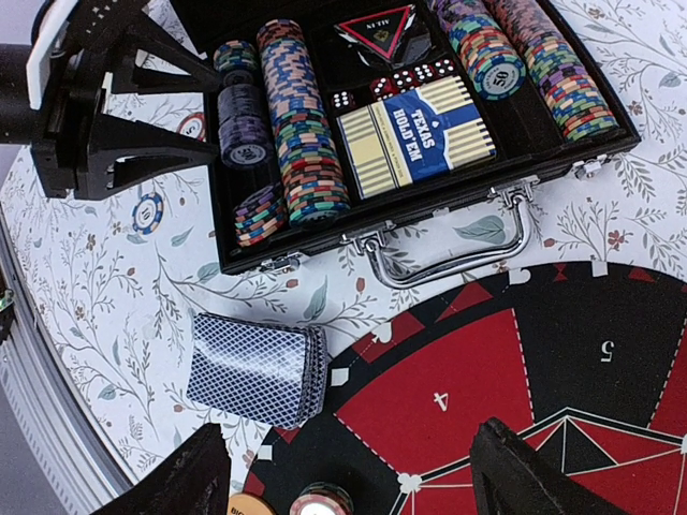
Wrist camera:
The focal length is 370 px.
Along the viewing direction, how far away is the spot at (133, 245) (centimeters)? 30.6 centimeters
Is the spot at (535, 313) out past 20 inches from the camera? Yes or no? no
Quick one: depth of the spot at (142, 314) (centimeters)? 28.8 centimeters
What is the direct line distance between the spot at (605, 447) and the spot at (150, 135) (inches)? 12.9 inches
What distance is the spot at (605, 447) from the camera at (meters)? 0.175 meters
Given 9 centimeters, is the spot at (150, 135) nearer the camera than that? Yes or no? no
